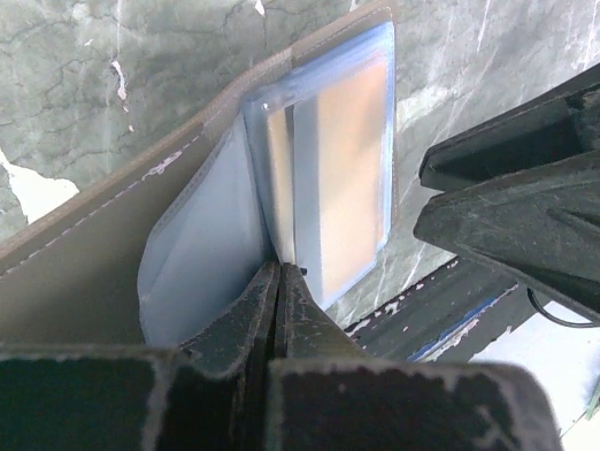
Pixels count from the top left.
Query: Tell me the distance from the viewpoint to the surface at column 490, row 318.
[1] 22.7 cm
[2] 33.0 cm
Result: 2
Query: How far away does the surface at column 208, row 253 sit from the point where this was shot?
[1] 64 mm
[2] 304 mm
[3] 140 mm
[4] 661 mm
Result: 3
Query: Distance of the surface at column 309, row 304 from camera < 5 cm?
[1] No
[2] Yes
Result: 1
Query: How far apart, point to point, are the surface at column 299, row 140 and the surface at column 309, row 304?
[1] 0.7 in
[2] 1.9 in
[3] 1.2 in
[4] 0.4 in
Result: 2
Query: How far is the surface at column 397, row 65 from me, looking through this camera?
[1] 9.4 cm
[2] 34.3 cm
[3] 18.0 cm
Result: 3
